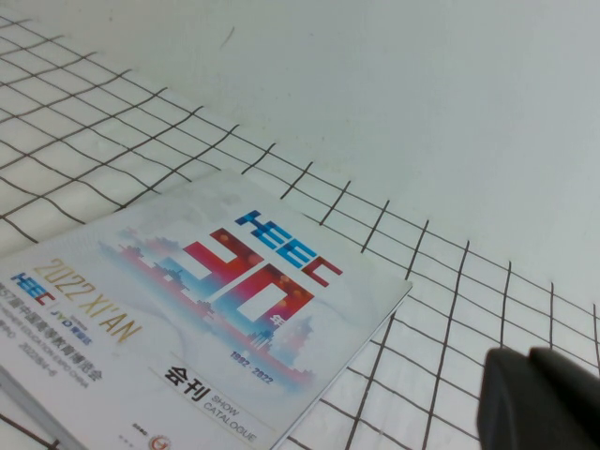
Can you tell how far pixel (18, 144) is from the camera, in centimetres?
48.5 centimetres.

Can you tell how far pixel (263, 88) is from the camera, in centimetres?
60.8 centimetres.

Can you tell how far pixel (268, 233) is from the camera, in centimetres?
49.2 centimetres.

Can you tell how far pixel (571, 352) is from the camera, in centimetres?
52.4 centimetres.

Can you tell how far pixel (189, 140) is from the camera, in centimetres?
58.4 centimetres.

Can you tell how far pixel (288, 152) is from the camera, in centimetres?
63.2 centimetres.

